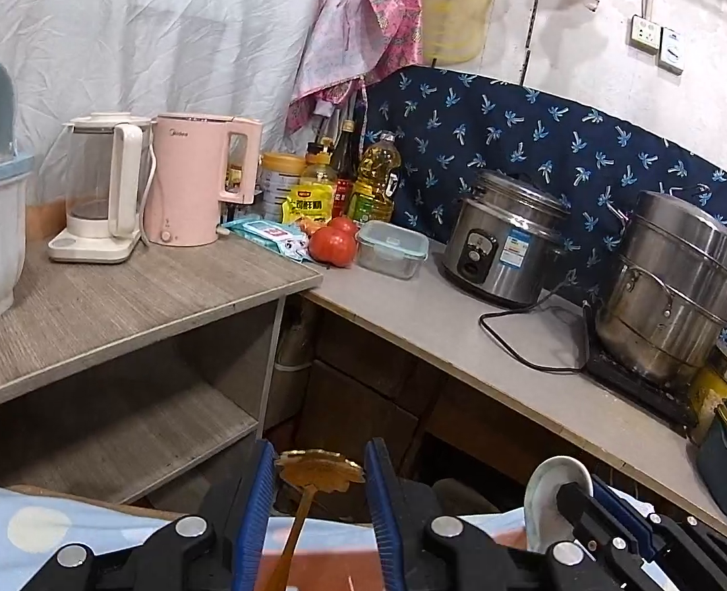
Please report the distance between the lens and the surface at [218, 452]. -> About 76.4 centimetres from the camera.
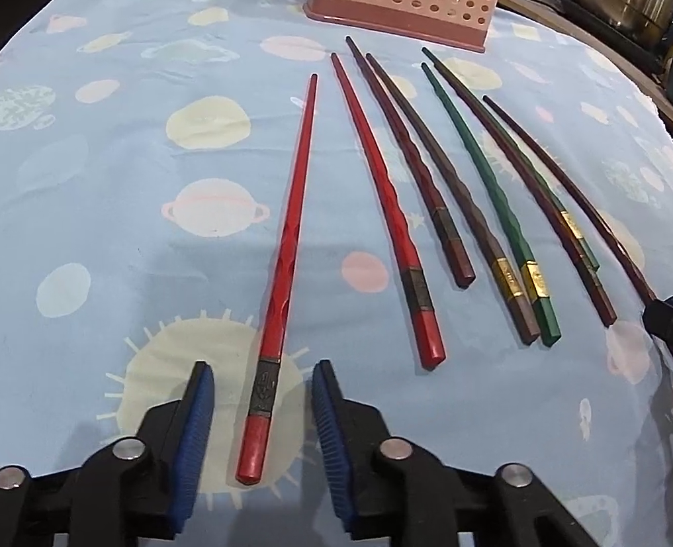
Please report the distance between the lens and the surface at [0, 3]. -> About 30.0 centimetres from the camera.
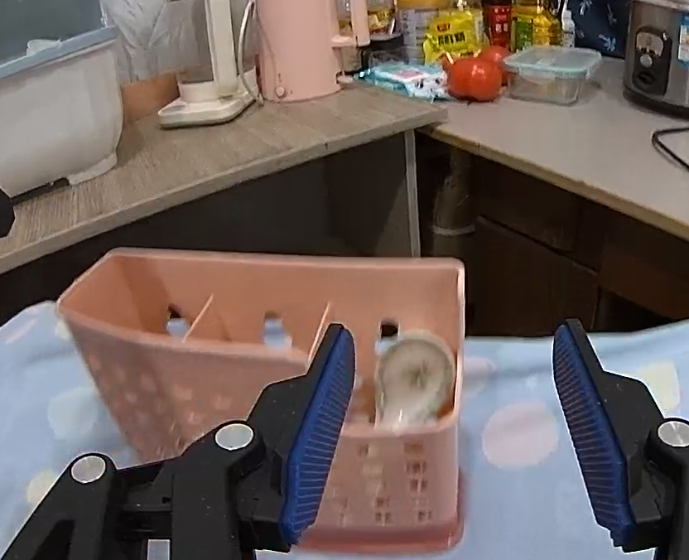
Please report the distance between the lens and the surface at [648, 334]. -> About 30.9 centimetres from the camera.
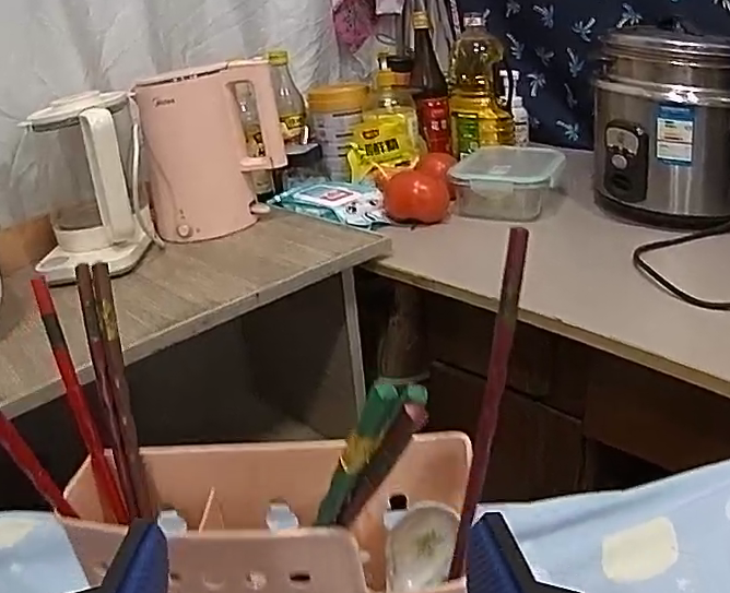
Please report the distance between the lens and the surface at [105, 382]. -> About 31.4 centimetres from the camera.
